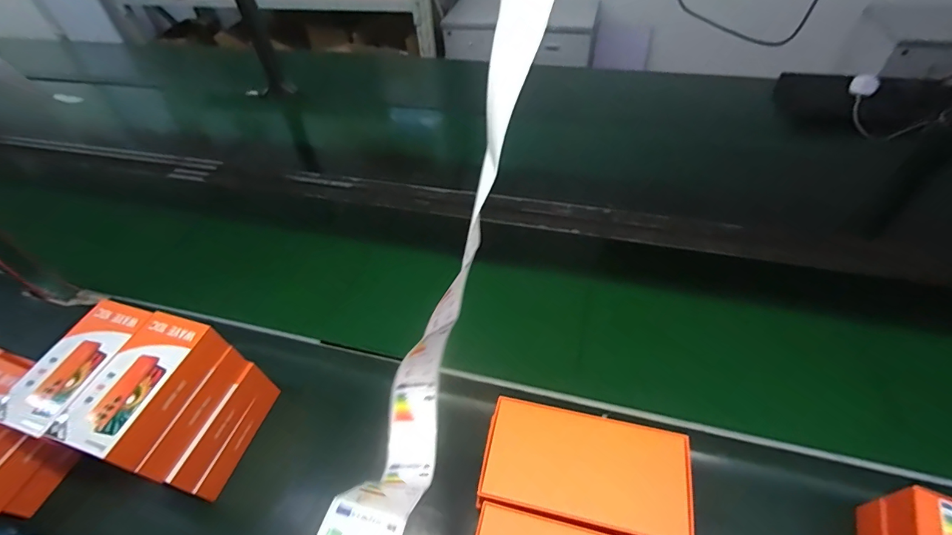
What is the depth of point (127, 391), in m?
0.556
